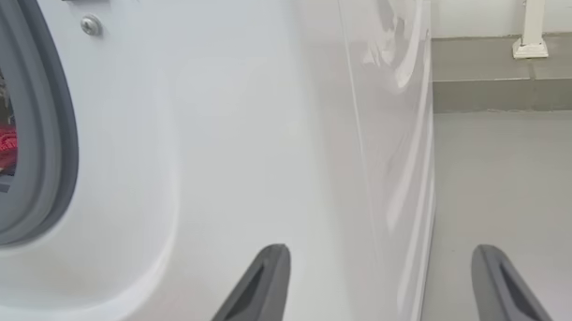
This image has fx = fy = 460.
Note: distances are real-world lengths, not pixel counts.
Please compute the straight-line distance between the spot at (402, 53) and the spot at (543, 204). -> approx. 497 millimeters
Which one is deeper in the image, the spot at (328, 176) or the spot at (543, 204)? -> the spot at (543, 204)
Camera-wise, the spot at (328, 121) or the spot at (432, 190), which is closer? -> the spot at (328, 121)
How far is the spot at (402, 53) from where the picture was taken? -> approx. 384 millimeters
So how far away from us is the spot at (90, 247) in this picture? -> approx. 334 millimeters
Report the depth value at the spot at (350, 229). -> approx. 237 millimeters
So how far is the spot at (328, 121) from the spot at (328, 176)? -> approx. 25 millimeters
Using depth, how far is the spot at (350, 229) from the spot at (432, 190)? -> approx. 475 millimeters
